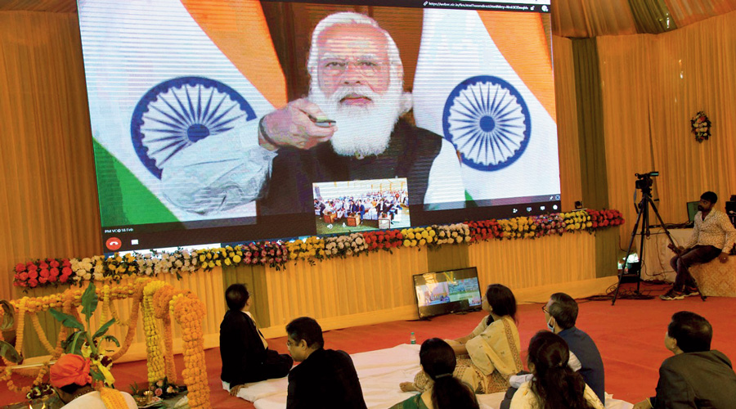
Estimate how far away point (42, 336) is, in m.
4.496
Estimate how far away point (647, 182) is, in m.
7.301
